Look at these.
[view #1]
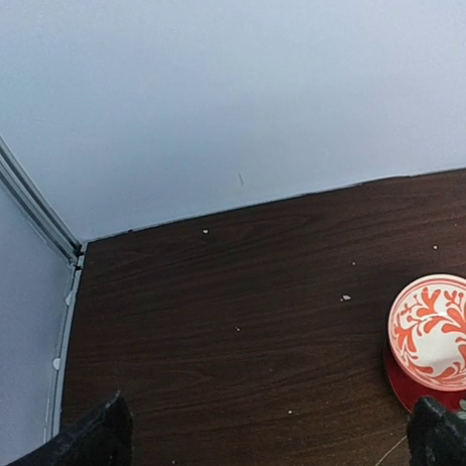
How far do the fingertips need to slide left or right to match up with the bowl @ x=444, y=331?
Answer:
17.9 centimeters right.
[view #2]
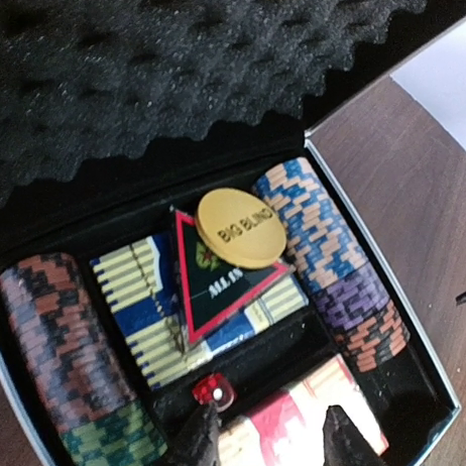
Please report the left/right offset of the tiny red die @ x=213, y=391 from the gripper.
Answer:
It's 2.6 centimeters left.
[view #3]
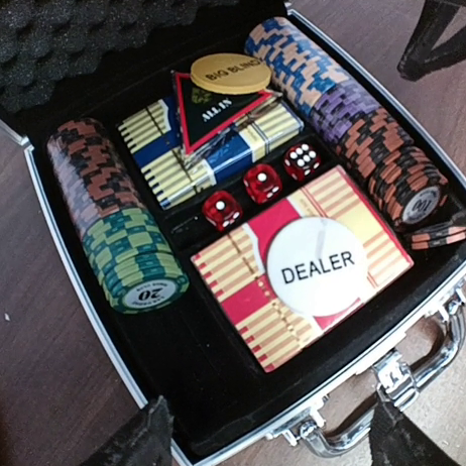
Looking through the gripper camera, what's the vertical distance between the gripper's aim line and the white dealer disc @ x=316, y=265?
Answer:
About 1.4 centimeters up.
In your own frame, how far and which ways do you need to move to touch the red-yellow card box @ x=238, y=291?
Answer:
To get to the red-yellow card box @ x=238, y=291: 1.5 centimeters left, 0.4 centimeters up and 6.9 centimeters forward.
